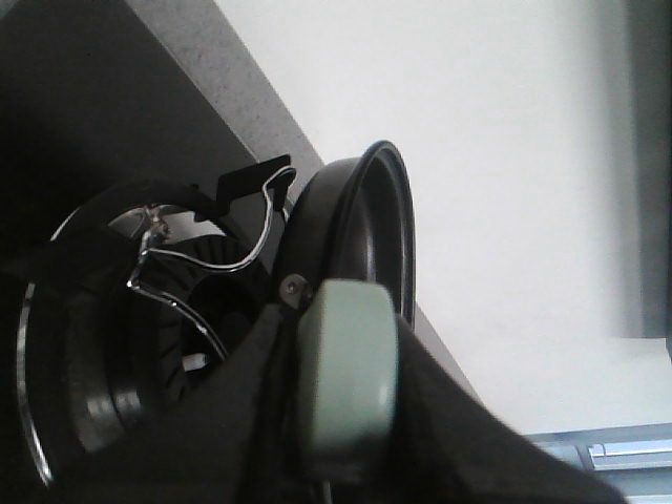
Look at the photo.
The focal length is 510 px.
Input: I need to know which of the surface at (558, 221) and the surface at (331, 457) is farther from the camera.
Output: surface at (558, 221)
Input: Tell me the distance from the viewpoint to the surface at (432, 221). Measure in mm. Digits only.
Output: 573
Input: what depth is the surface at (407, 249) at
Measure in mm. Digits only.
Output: 287
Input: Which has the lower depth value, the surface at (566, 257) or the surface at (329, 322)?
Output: surface at (329, 322)
